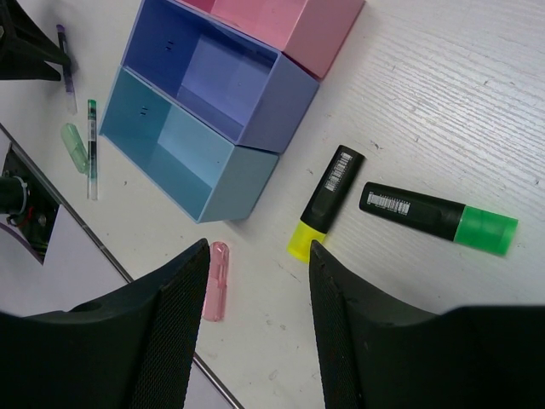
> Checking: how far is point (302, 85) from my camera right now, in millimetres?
272 millimetres
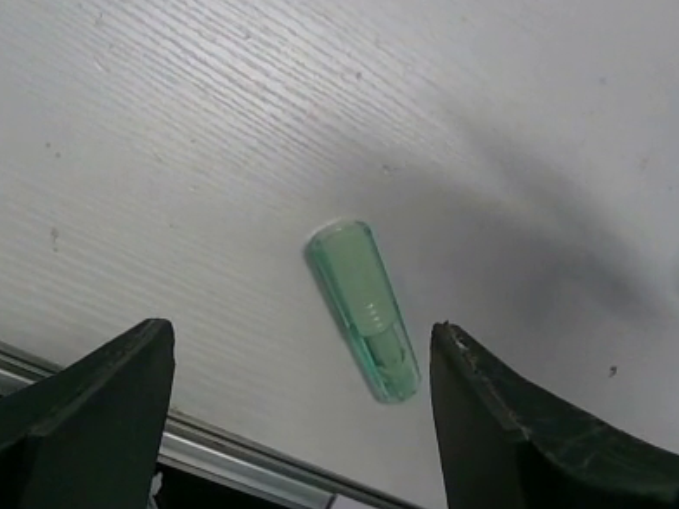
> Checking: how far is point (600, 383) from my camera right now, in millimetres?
352 millimetres
